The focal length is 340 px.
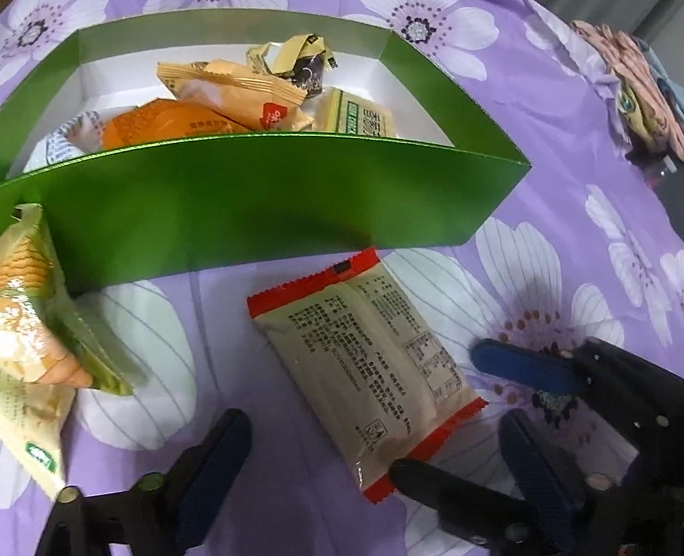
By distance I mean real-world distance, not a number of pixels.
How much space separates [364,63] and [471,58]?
25.9 centimetres

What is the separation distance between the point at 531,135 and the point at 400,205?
345 millimetres

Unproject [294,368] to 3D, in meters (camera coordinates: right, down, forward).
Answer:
(-0.018, 0.033, 0.121)

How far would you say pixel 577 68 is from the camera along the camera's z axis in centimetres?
38.6

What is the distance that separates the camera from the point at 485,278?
0.190 m

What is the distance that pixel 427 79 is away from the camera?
0.680 feet

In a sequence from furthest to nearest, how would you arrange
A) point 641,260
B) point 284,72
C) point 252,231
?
point 641,260 > point 284,72 > point 252,231

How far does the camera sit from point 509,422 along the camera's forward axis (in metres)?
0.092

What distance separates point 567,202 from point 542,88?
261 millimetres

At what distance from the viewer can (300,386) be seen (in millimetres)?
121

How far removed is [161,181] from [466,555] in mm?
180

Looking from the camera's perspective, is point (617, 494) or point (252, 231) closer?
point (617, 494)

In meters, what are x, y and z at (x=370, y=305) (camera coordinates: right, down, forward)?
(0.012, 0.011, 0.141)

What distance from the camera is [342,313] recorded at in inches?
5.30

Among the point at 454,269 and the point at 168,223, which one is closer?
the point at 168,223

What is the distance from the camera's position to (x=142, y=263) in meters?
0.123

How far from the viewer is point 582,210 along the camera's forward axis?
0.975ft

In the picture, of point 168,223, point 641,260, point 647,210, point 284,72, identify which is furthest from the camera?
point 647,210

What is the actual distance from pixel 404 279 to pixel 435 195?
0.152ft

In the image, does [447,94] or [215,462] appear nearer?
[215,462]

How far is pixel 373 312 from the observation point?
0.457ft

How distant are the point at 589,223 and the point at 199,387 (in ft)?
1.248

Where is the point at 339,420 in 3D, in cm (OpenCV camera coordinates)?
(-0.1, 5.1, 11.3)
